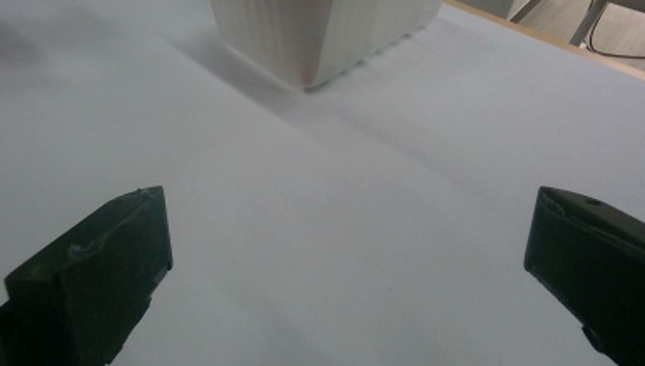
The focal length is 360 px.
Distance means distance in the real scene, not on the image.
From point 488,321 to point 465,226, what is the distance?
0.059 meters

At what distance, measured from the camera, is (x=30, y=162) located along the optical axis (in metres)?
0.249

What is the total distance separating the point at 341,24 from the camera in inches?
10.78

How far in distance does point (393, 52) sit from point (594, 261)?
1.046 feet

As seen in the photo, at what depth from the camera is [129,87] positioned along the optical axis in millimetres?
306

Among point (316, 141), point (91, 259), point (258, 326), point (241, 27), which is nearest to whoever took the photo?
point (91, 259)

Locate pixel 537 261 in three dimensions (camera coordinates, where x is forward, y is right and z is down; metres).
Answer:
(0.085, 0.050, 0.018)

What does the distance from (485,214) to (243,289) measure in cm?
15.9

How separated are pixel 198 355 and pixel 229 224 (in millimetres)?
76

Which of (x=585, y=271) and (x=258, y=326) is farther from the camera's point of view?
(x=258, y=326)

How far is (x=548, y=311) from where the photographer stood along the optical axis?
200 millimetres

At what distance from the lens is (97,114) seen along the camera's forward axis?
0.931 feet

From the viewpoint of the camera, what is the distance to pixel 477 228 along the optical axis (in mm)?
232

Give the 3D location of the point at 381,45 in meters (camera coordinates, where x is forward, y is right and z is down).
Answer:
(0.342, 0.056, -0.130)

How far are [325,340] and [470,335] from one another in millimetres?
76

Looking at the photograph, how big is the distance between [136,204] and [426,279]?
0.570 ft

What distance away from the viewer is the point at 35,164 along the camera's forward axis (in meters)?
0.249

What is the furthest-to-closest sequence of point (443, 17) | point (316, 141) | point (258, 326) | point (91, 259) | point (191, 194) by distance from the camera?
point (443, 17)
point (316, 141)
point (191, 194)
point (258, 326)
point (91, 259)

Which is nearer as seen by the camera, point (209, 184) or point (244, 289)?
point (244, 289)

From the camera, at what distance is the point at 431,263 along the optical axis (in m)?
0.215

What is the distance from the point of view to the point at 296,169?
25.7 cm

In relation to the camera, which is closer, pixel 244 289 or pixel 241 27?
pixel 244 289

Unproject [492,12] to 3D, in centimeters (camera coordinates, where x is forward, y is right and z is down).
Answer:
(160.7, 75.4, -75.9)
